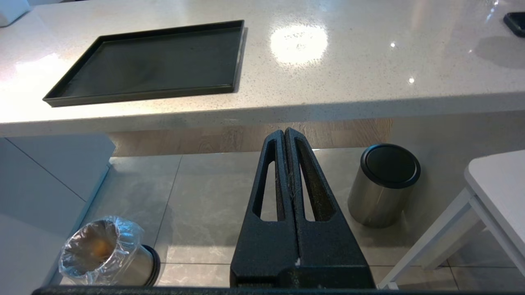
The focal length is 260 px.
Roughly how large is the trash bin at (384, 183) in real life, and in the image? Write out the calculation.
True span ~ 35.0 cm
Edge pixels: (371, 227), (396, 145)
Apparent span = sqrt((396 - 371)**2 + (227 - 145)**2) = 86 px
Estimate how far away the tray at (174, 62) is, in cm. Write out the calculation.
True span ~ 36.4 cm
Edge pixels: (64, 75), (240, 55)
Apparent span = sqrt((240 - 64)**2 + (75 - 55)**2) = 177 px
Depth = focal length * true span / apparent span = 260 * 36.4 / 177 = 53.5 cm
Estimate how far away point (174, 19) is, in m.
0.682
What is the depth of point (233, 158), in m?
1.407
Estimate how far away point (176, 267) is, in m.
1.079
